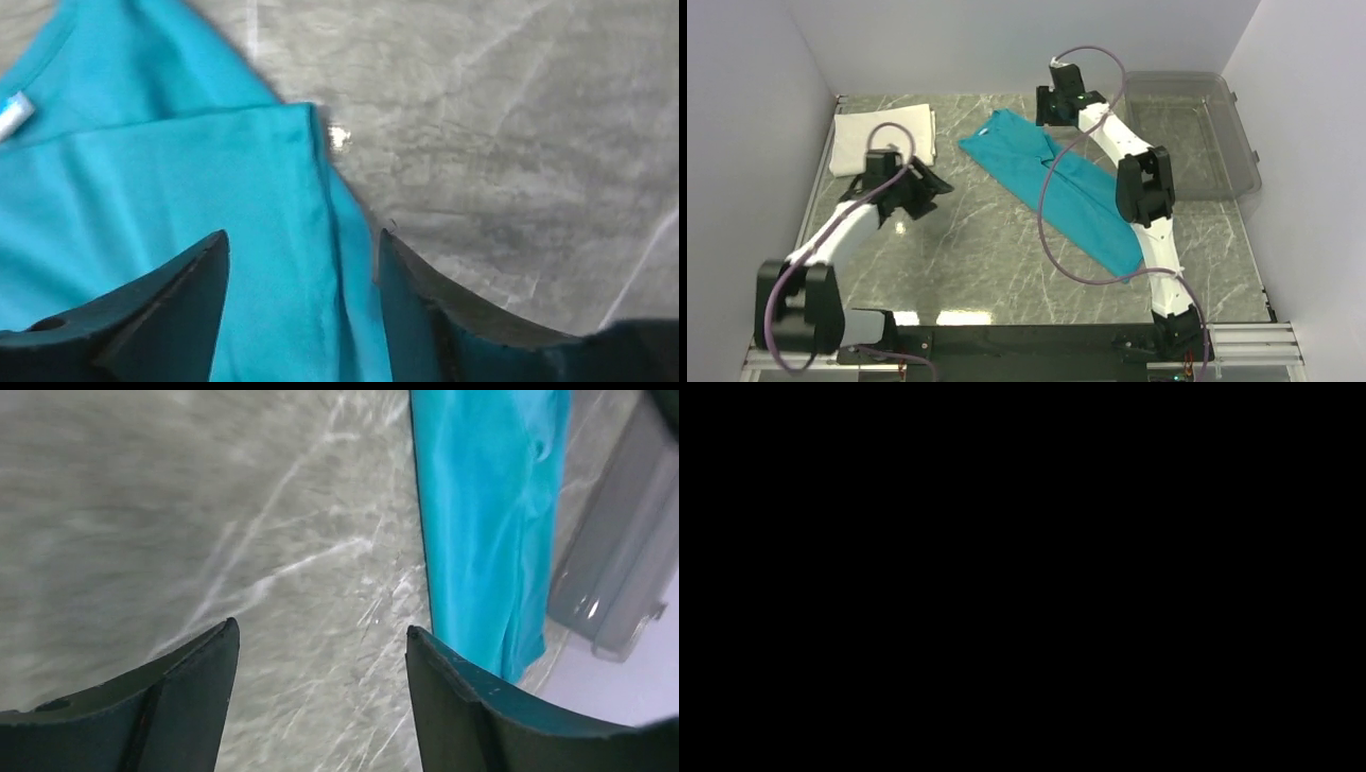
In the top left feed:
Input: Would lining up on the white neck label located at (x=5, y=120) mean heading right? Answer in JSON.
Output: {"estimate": false}
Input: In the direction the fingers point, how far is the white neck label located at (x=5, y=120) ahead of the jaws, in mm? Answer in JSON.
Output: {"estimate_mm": 93}
